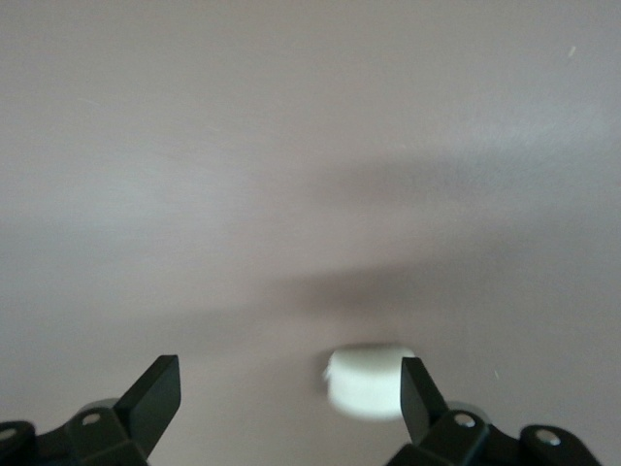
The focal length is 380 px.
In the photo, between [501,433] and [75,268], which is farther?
[75,268]

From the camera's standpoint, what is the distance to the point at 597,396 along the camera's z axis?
11.46 inches

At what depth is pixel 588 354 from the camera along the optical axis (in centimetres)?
28.7

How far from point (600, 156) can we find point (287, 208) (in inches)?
9.05

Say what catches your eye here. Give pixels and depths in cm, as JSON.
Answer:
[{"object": "bun", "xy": [367, 383], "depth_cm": 26.7}]

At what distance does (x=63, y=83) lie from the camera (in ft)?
0.855

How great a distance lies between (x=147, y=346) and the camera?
28.3cm

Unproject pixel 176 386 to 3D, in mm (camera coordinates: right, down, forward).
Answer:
(-55, 60, 149)

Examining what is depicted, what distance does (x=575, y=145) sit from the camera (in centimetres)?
26.9

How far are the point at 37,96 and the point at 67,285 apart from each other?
136mm

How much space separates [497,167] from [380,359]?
165 millimetres

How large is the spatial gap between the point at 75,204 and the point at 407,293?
25.1 cm

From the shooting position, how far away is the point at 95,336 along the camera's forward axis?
0.924 ft

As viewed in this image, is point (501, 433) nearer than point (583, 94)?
Yes

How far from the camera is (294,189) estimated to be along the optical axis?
0.271 metres

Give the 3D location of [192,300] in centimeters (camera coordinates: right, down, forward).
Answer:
(-9.0, 4.7, 27.9)

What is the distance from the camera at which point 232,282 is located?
0.912 ft

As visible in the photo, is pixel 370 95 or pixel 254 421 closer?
pixel 370 95
